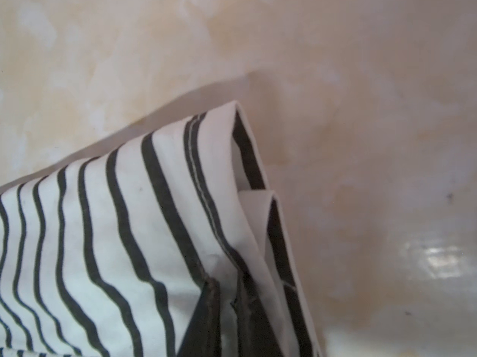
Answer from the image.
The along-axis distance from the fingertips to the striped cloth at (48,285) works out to 2.5 cm.
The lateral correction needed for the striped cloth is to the left.
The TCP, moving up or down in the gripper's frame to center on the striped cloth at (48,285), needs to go 3.1 cm down.
